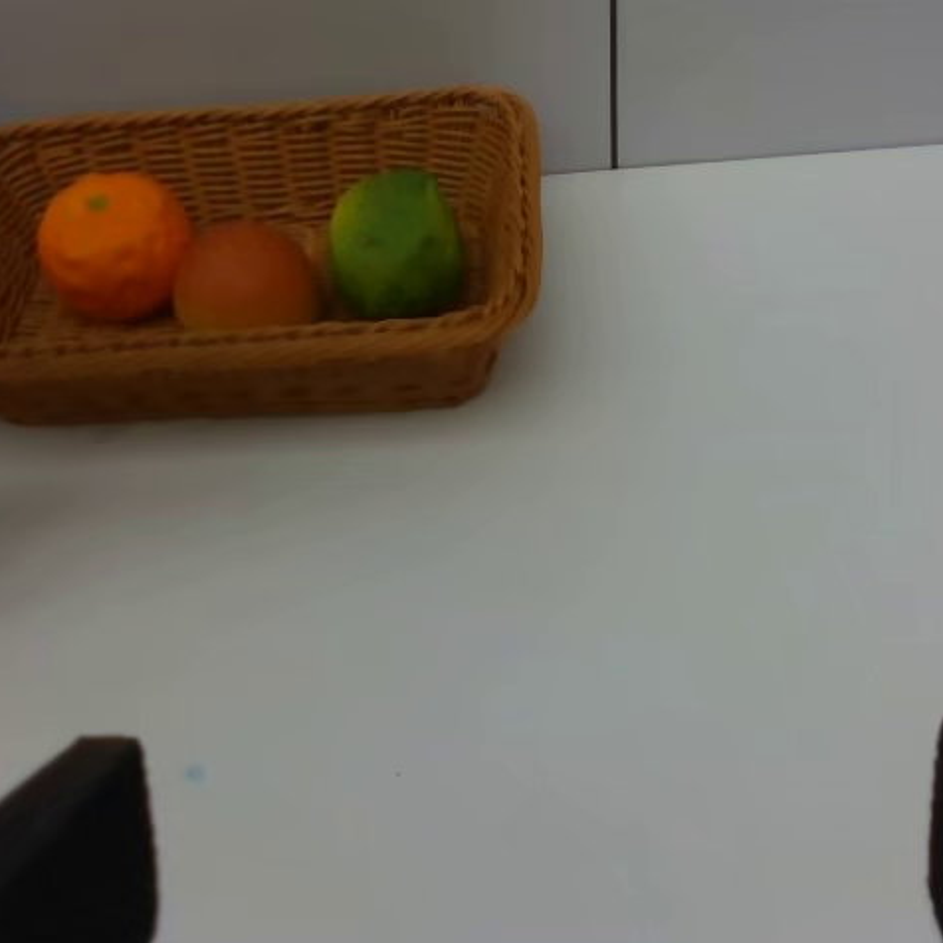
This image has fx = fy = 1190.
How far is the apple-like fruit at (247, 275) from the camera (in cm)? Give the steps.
Real size: about 6.1 cm
Edges: (177, 275), (314, 275)
Apparent size = 314 - 177 = 137 px
Depth = focal length * real size / apparent size = 1190 * 6.1 / 137 = 53.0 cm
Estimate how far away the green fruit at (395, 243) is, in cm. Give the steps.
Real size: about 6.0 cm
Edges: (329, 243), (462, 243)
Apparent size = 462 - 329 = 133 px
Depth = focal length * real size / apparent size = 1190 * 6.0 / 133 = 53.7 cm
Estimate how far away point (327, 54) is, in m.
0.62
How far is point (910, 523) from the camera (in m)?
0.47
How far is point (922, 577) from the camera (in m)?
0.46
